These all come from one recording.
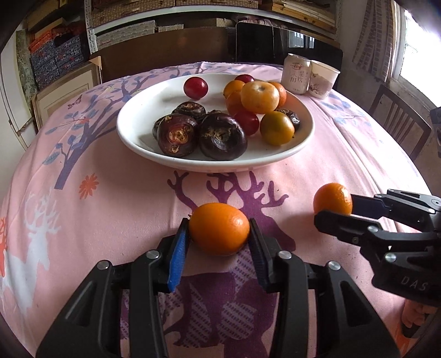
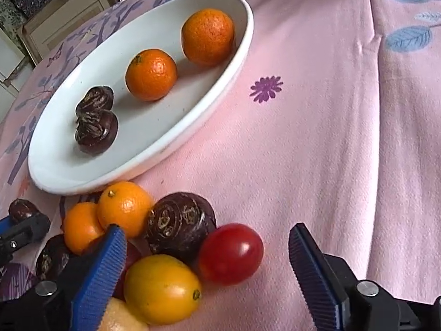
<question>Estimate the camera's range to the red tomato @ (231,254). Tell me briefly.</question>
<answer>That's 12.9 centimetres.</answer>
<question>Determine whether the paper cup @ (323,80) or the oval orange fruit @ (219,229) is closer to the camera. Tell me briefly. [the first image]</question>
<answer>The nearer one is the oval orange fruit.</answer>
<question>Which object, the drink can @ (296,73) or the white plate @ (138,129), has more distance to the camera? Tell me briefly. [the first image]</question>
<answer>The more distant is the drink can.</answer>
